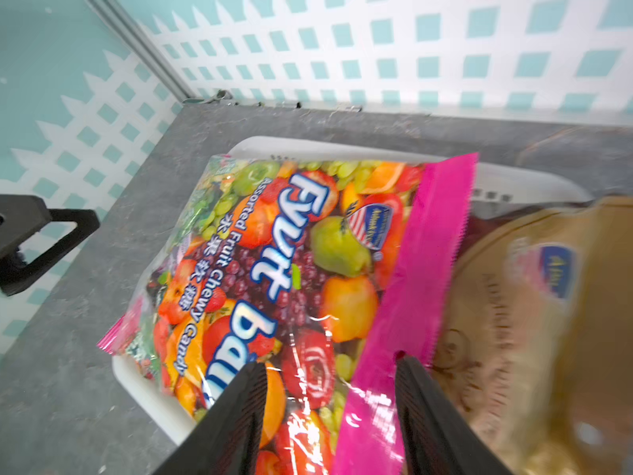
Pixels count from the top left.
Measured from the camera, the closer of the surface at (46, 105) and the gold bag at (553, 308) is the gold bag at (553, 308).
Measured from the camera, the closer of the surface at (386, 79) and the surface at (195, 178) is the surface at (386, 79).
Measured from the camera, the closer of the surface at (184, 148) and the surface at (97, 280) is the surface at (97, 280).
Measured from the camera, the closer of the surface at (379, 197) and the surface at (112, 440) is the surface at (379, 197).
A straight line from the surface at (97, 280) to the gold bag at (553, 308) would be 63.0 cm long.
